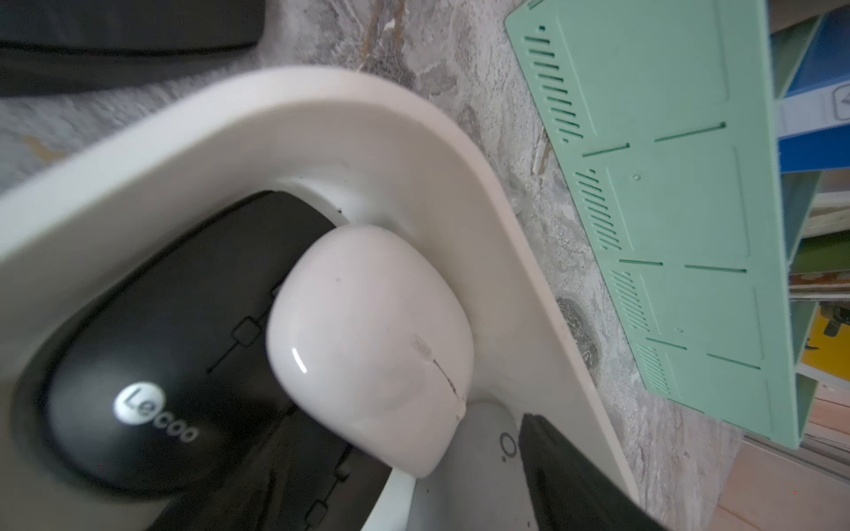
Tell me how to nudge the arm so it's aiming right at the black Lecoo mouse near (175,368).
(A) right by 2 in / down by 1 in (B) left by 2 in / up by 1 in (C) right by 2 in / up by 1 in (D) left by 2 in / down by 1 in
B
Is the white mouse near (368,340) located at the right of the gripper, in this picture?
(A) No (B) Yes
A
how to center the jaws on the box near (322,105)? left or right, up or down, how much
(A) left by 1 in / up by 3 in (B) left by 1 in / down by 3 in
A
